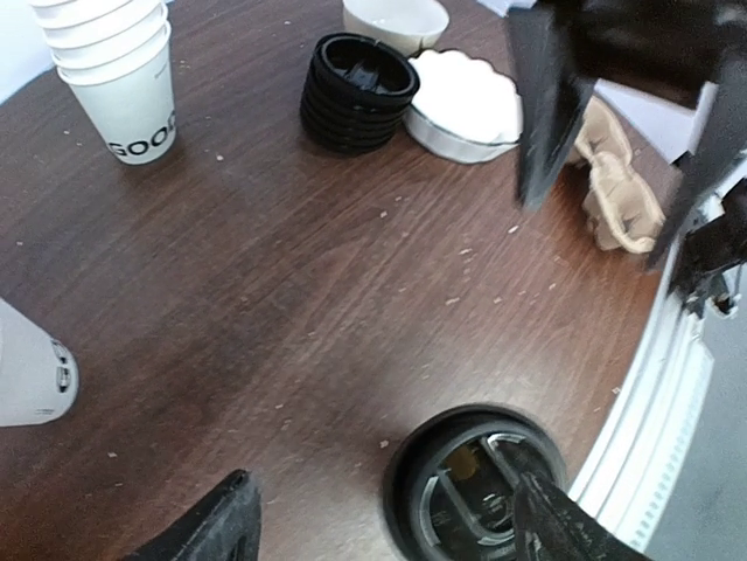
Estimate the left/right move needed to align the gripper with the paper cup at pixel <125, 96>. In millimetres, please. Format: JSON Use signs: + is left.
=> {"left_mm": 183}
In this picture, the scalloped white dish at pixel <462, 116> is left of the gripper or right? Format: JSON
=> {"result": "right"}
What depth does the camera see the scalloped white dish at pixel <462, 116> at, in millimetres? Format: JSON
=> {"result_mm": 379}
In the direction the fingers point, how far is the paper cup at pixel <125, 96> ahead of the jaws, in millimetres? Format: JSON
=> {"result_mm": 182}
